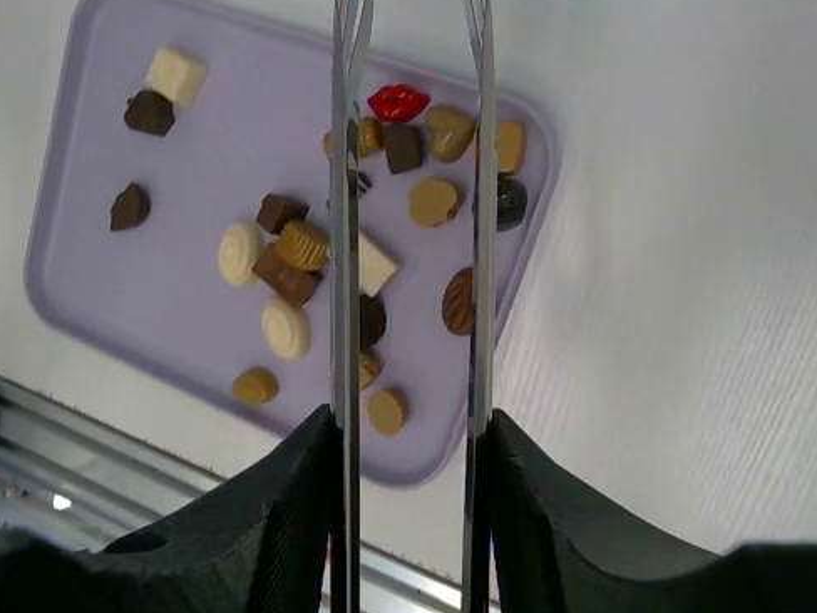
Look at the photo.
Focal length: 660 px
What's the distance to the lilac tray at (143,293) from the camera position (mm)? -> 412
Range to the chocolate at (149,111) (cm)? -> 37.6
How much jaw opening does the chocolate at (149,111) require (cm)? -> 2.7
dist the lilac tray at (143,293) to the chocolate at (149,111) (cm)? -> 11.1
